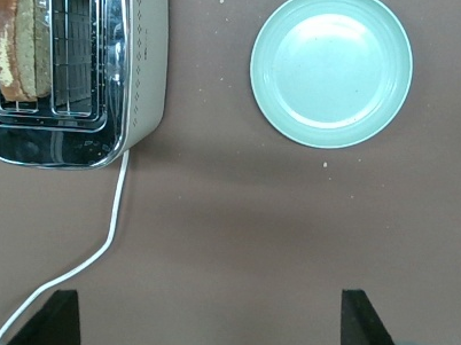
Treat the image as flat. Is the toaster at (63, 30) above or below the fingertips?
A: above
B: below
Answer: A
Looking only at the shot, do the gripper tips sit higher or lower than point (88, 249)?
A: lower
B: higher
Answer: A
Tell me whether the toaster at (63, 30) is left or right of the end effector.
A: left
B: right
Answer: A
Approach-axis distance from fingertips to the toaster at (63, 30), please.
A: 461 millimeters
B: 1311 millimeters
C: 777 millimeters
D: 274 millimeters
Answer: D
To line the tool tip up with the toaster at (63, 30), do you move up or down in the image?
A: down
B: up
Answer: B
